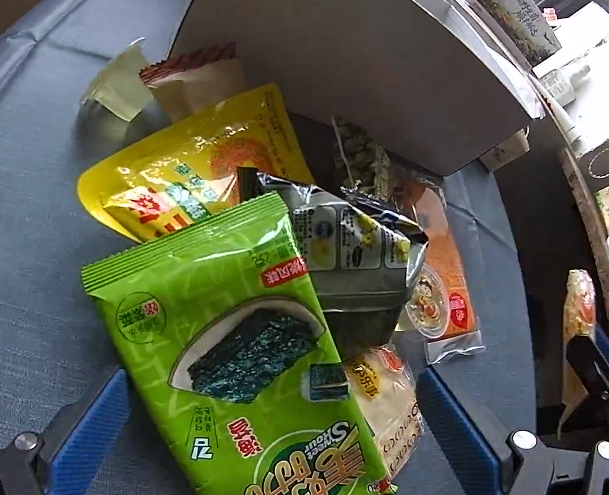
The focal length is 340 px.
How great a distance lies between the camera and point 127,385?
97mm

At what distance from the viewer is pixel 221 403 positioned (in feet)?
0.35

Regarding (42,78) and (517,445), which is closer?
(517,445)

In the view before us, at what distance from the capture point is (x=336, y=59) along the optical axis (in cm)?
19.4

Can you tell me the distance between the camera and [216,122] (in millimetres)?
156

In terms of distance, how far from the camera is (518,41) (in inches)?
25.79

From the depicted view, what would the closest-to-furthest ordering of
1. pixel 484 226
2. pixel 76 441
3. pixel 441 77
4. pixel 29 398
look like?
pixel 76 441 < pixel 29 398 < pixel 441 77 < pixel 484 226

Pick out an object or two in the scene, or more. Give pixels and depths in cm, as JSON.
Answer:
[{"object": "green seaweed bag", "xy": [240, 394], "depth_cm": 10.8}]

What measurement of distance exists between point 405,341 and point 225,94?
0.604 feet

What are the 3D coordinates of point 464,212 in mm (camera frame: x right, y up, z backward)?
(171, 39, -336)

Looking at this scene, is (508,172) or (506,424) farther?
(508,172)

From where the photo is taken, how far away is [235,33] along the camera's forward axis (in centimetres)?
16.7

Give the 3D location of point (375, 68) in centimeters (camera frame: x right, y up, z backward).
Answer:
(4.9, 11.9, -20.3)

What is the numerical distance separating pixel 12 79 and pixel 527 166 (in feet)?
2.83

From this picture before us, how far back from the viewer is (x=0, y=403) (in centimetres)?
8.2

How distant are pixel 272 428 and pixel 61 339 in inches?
3.56

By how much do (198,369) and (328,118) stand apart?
0.20m

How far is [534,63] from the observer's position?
704mm
